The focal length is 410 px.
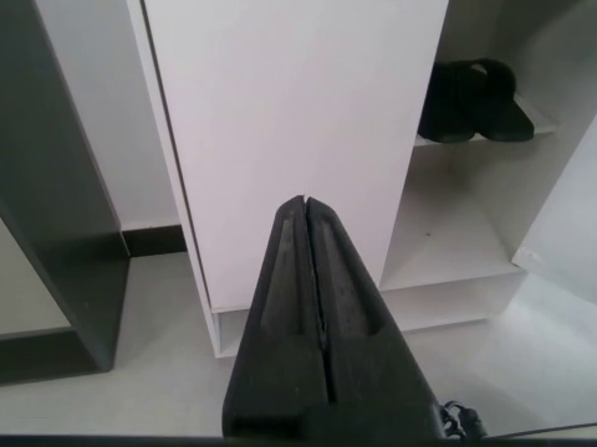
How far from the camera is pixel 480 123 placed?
1.825ft

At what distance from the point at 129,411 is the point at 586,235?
2.390ft

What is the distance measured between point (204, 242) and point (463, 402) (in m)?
0.495

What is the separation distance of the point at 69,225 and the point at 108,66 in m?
0.254

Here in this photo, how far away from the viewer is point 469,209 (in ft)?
2.540

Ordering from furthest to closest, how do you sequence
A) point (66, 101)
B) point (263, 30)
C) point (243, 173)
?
point (66, 101) > point (243, 173) > point (263, 30)

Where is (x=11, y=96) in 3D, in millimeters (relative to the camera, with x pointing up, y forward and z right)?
(151, 459, -339)

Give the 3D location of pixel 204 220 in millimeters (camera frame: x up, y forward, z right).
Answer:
(4, 495, -116)

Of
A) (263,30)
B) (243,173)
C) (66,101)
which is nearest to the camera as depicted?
(263,30)

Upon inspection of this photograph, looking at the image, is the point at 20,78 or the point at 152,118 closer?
the point at 20,78

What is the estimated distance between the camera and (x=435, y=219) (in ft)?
2.484

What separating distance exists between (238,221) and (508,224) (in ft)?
1.517

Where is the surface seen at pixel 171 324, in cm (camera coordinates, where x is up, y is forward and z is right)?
(-19.2, 75.5, -24.2)

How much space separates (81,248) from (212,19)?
17.51 inches

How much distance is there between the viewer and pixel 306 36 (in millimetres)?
358

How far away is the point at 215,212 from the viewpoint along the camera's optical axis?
490 mm

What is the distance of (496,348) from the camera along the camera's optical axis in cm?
74.8

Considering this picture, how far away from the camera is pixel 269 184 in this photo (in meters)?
0.467

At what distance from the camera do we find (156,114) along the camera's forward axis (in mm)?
392

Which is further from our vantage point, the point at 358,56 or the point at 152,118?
the point at 152,118

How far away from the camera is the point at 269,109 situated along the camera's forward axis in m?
0.402

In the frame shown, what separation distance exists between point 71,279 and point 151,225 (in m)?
0.280

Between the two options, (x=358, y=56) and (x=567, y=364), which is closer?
(x=358, y=56)
